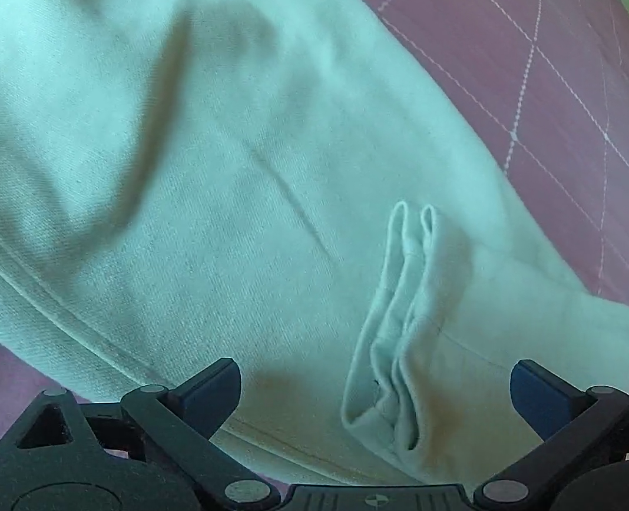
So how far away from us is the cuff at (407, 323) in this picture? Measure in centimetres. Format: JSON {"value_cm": 20.4}
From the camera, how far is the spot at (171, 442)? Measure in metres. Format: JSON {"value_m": 0.078}
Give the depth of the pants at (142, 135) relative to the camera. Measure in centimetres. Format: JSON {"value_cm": 16.0}
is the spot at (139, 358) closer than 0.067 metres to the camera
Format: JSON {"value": false}
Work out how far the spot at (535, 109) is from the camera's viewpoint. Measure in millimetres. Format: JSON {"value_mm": 344}
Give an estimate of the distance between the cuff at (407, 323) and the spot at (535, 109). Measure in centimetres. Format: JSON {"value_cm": 26.4}
